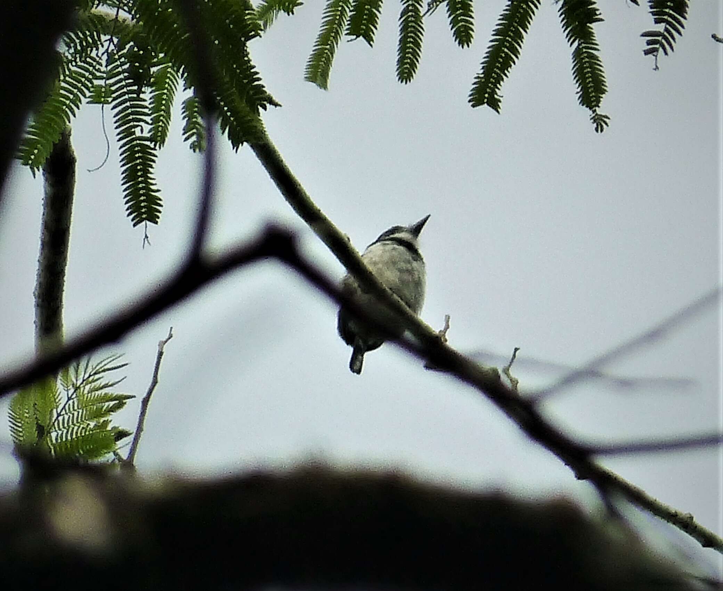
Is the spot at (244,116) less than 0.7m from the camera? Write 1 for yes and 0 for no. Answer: 0
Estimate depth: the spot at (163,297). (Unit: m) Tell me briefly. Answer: The spot at (163,297) sits about 0.724m away.
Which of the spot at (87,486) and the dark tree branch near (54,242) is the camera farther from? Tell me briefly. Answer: The more distant is the dark tree branch near (54,242).
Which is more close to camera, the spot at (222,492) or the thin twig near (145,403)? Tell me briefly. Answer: It looks like the spot at (222,492) is nearer.
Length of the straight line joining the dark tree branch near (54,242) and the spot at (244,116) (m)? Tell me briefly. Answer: Approximately 0.424m.
